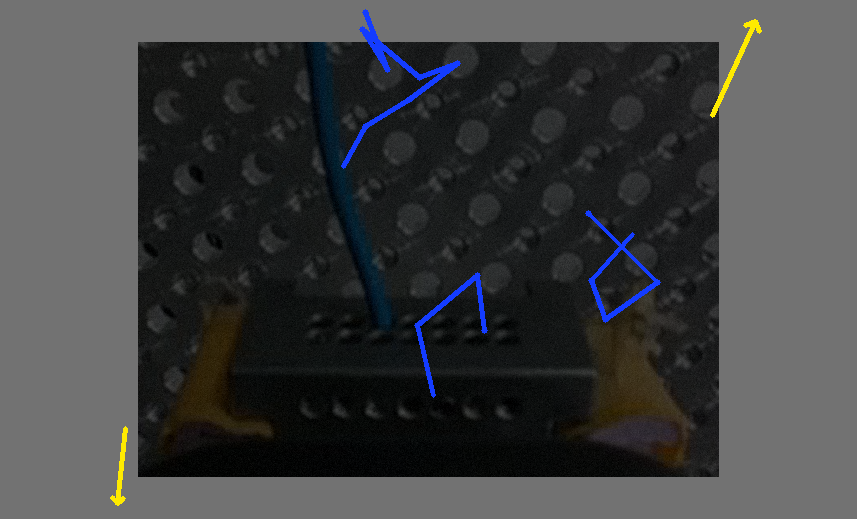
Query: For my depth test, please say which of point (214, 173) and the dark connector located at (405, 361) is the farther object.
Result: point (214, 173)
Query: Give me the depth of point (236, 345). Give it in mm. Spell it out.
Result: one hundred eighteen millimetres
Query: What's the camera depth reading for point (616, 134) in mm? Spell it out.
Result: two hundred fifty-five millimetres
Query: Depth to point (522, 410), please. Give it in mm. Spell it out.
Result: one hundred fourteen millimetres
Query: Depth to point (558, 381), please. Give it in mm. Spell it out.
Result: one hundred twelve millimetres
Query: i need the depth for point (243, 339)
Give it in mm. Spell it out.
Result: one hundred nineteen millimetres
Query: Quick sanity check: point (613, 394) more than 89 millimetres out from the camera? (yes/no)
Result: yes
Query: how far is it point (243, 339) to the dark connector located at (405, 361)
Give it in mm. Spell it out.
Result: twenty-one millimetres
